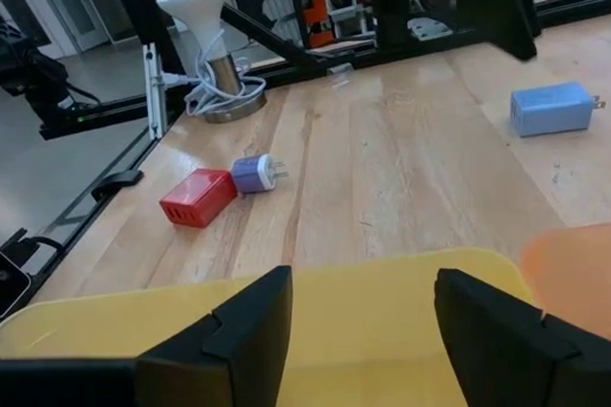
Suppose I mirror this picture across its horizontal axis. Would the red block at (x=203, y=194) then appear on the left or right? left
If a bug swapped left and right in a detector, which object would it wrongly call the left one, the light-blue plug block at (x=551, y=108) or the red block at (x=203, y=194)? the light-blue plug block
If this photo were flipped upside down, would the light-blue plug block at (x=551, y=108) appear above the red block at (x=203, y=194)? no
